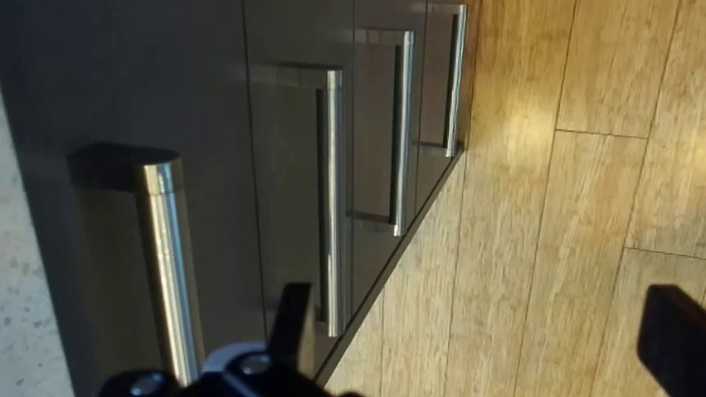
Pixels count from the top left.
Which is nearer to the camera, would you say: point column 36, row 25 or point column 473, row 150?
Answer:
The nearer one is point column 36, row 25.
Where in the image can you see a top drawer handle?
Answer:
column 169, row 268
